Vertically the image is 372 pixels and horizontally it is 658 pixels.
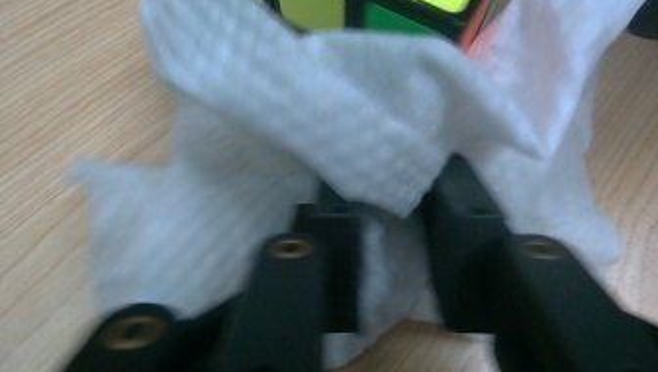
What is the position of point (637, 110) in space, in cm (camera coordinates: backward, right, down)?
(-12.0, 9.2, -2.2)

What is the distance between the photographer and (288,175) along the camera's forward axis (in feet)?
0.330

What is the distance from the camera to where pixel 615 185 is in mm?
113

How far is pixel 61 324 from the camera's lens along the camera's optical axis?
10.5cm

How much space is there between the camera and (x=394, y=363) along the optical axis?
10.0cm

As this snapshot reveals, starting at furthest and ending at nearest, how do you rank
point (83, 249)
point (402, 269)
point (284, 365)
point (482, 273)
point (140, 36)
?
point (140, 36), point (83, 249), point (402, 269), point (482, 273), point (284, 365)

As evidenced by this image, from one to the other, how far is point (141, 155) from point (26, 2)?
0.071 metres

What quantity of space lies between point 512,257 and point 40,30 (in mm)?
151

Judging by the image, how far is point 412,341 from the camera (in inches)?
3.97

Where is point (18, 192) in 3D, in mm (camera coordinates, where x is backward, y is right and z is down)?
(-117, -82, 2)

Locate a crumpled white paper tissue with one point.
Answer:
(369, 130)

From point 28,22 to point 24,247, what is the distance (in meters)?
0.074

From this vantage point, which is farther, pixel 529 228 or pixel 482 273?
pixel 529 228

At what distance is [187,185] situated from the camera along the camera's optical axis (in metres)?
0.105

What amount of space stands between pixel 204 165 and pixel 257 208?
1.7cm

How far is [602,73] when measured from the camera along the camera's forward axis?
125 mm

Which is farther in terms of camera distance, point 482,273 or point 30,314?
point 30,314

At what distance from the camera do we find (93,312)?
106 mm
